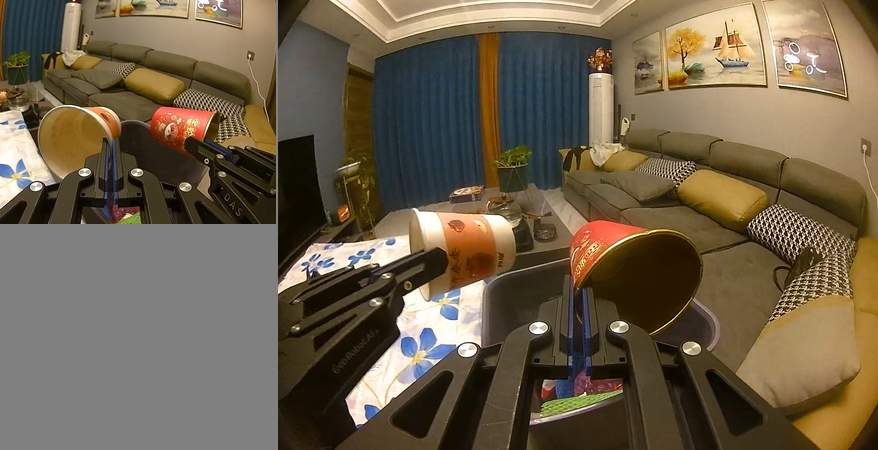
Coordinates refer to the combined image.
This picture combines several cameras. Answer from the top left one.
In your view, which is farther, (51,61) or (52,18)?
(52,18)

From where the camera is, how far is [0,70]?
198.1 centimetres

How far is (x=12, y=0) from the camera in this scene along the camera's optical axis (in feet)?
5.15

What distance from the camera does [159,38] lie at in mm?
1951

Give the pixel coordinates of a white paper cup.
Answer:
(71, 138)

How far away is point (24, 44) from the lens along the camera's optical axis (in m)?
2.22

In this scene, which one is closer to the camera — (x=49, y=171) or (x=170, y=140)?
(x=170, y=140)

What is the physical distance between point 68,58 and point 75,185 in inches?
104.00

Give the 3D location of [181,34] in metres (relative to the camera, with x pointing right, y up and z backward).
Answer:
(0.592, 0.960, -1.740)

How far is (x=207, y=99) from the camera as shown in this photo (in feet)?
4.23

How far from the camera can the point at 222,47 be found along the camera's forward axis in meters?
1.48

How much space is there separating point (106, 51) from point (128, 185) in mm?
2483

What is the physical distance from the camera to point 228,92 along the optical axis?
1.42 metres

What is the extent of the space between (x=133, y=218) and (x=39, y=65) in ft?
10.98

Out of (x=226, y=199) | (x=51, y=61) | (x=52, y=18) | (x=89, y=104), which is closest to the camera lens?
(x=226, y=199)

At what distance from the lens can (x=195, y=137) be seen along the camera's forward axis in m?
0.16

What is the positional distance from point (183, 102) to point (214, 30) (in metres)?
1.00

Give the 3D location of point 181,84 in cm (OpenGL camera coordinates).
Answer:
(44.6, 27.2, -152.6)
